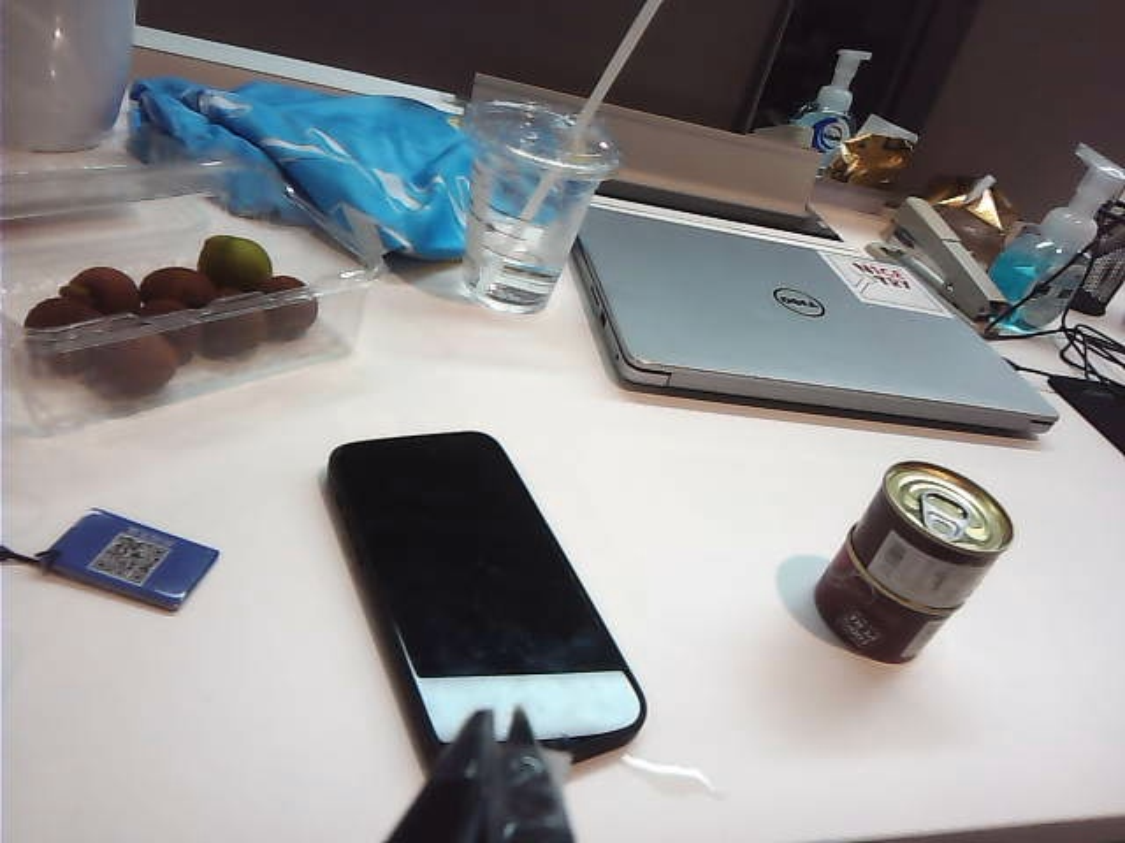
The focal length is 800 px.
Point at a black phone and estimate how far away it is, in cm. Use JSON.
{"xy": [477, 589], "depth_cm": 31.2}
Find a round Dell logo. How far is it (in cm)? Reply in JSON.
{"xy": [800, 304], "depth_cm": 59.1}
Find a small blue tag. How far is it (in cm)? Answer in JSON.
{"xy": [132, 555], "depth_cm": 28.9}
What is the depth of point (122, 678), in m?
0.257
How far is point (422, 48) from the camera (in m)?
0.747
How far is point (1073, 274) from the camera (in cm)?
70.6
